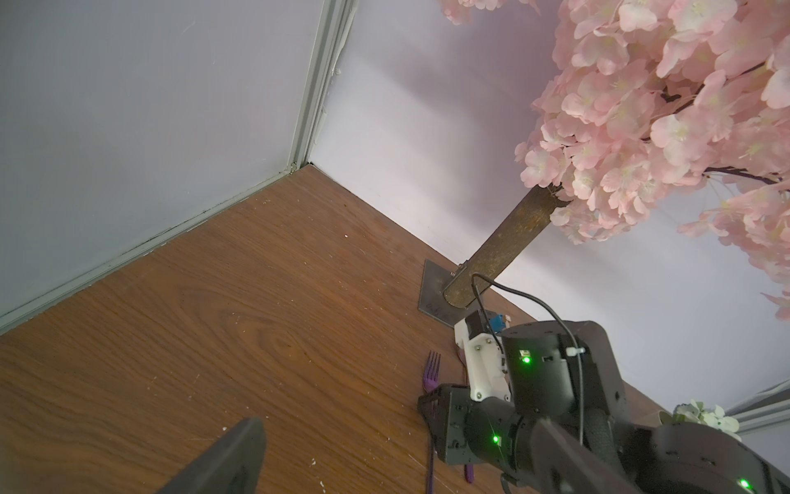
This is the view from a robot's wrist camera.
Query: Is it a move to the right to line the TCP up with the fork seen at (434, 359)? (yes/no)
Result: yes
Query: how far do I still have to push forward to be even with the fork seen at (434, 359)
Use centimetres. Use a full sentence.
Result: Only counting the approach direction, the fork seen at (434, 359) is forward of the fingertip plane by 27.8 centimetres.
